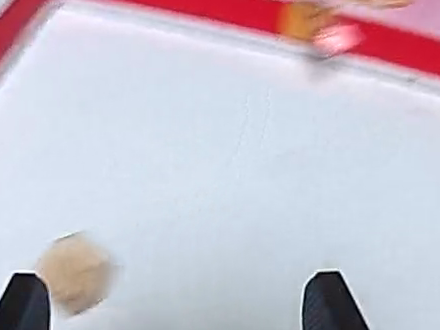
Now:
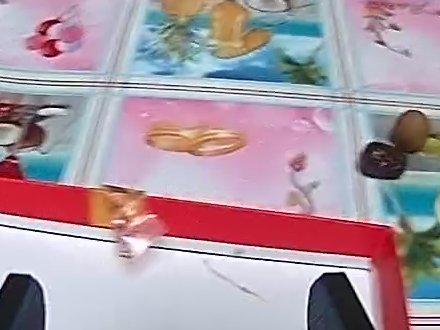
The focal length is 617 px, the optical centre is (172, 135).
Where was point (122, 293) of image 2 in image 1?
[306, 98]
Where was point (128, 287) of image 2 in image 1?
[311, 94]
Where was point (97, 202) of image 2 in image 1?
[293, 13]
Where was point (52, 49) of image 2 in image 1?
out of view
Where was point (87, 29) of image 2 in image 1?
out of view
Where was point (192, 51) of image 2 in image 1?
out of view
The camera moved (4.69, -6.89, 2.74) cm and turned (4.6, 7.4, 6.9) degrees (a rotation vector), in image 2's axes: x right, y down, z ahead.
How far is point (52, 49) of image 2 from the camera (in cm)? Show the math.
Same point in image 1: out of view, so can't triangulate
Estimated depth ≈ 40.0 cm
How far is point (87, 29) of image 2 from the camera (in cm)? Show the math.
Same point in image 1: out of view, so can't triangulate
Estimated depth ≈ 41.6 cm
